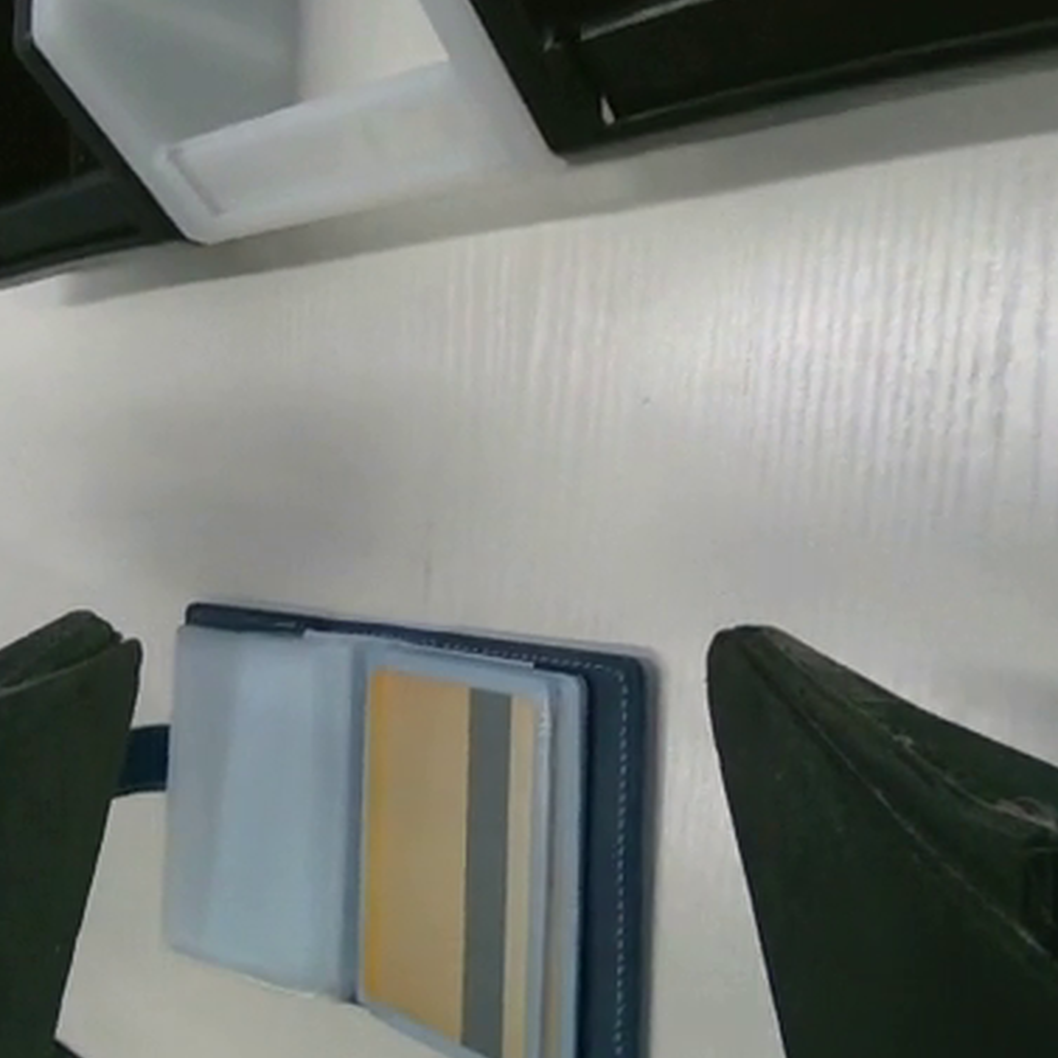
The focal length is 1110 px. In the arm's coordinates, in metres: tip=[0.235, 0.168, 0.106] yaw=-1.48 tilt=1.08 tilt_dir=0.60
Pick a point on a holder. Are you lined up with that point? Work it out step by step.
Holder: pixel (613, 879)
Going straight down, the gripper lands at: (755, 596)
Offset right in the picture ≈ -0.030 m
Offset up in the picture ≈ -0.064 m
Picture right, in the arm's axes = (cos(yaw), sin(yaw)) = (cos(-1.48), sin(-1.48)) = (0.091, -0.996)
Picture up, in the arm's axes = (-sin(yaw), cos(yaw)) = (0.996, 0.091)
Move = offset right × picture right + offset up × picture up = -0.030 × (0.091, -0.996) + (-0.064) × (0.996, 0.091) = (-0.066, 0.024) m
Goal = tip + move = (0.235, 0.168) + (-0.066, 0.024) = (0.169, 0.192) m
Length of the move = √((-0.066)² + 0.024²) = 0.070 m
Lined up (within 0.02 m)? 0.070 ≥ 0.02, so no
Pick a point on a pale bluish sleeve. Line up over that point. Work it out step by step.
Pale bluish sleeve: pixel (248, 804)
Going straight down, the gripper lands at: (755, 596)
Offset right in the picture ≈ -0.137 m
Offset up in the picture ≈ -0.064 m
Picture right, in the arm's axes = (cos(yaw), sin(yaw)) = (cos(-1.48), sin(-1.48)) = (0.091, -0.996)
Picture up, in the arm's axes = (-sin(yaw), cos(yaw)) = (0.996, 0.091)
Move = offset right × picture right + offset up × picture up = -0.137 × (0.091, -0.996) + (-0.064) × (0.996, 0.091) = (-0.076, 0.131) m
Goal = tip + move = (0.235, 0.168) + (-0.076, 0.131) = (0.159, 0.299) m
Length of the move = √((-0.076)² + 0.131²) = 0.151 m
Lined up to begin with (within 0.02 m)? 0.151 ≥ 0.02, so no
